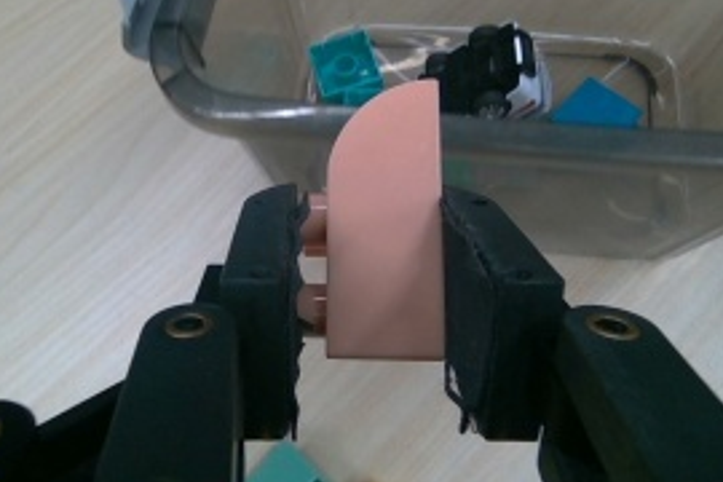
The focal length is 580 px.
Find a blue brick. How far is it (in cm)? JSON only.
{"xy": [593, 103], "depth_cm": 26.4}
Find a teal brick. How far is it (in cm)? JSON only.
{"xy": [344, 60], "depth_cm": 30.4}
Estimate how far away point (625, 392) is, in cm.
6.0
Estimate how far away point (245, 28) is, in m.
0.244
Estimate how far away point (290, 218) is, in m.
0.097
